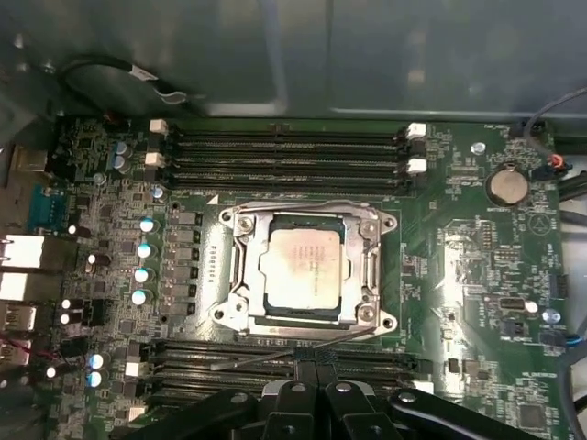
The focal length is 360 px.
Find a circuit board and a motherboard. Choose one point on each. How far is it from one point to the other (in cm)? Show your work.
Circuit board: pixel (471, 263), depth ≈ 20.4 cm
Motherboard: pixel (239, 240), depth ≈ 21.1 cm
Gap in the image plane ≈ 13.3 cm
Depth gap = 21.1 - 20.4 = 0.7 cm
Total distance = sqrt(gap in the image plane^2 + depth gap^2) = sqrt(13.3^2 + 0.7^2) = 13.3 cm
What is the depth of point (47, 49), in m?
0.171
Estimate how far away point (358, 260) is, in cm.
20.2
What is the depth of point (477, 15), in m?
0.137
